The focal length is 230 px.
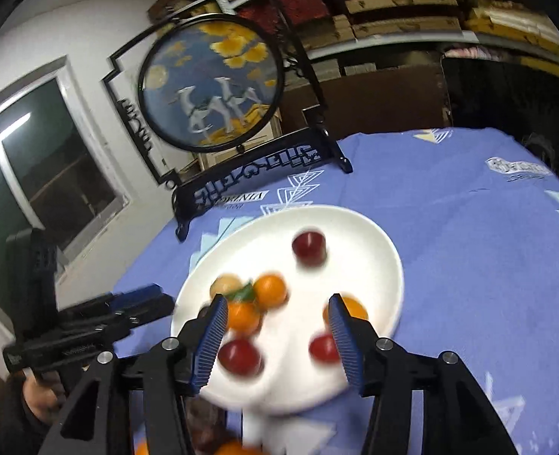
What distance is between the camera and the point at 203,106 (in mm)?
414

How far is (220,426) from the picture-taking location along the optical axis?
0.143 metres

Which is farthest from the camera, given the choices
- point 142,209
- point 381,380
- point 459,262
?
point 142,209

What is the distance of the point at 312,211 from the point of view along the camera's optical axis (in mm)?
311

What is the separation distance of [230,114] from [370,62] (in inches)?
36.23

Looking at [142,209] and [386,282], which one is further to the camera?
[142,209]

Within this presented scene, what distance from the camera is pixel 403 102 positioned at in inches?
34.17

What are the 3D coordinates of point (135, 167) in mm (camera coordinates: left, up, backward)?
(874, 375, -1200)

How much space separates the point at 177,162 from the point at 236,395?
1.557 m

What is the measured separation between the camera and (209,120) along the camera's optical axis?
43.1cm

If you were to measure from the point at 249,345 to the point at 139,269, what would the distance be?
38.7 cm

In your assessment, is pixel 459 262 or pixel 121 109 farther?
pixel 121 109

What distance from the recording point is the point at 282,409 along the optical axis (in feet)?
0.425

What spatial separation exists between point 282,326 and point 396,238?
0.565 ft

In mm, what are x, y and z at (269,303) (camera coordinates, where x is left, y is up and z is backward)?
(10, -77, -230)

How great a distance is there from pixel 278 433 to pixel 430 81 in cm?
123.1

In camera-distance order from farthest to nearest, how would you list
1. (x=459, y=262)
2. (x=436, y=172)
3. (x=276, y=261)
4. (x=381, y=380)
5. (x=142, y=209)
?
(x=142, y=209) > (x=436, y=172) > (x=276, y=261) > (x=459, y=262) > (x=381, y=380)

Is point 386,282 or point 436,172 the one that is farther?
point 436,172

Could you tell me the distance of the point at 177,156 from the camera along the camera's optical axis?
4.721 ft

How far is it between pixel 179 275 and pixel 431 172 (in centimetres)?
47.4

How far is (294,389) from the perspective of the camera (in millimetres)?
158

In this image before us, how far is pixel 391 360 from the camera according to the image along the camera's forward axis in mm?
64

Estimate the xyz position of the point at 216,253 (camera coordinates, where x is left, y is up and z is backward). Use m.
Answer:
(0.090, -0.037, -0.323)
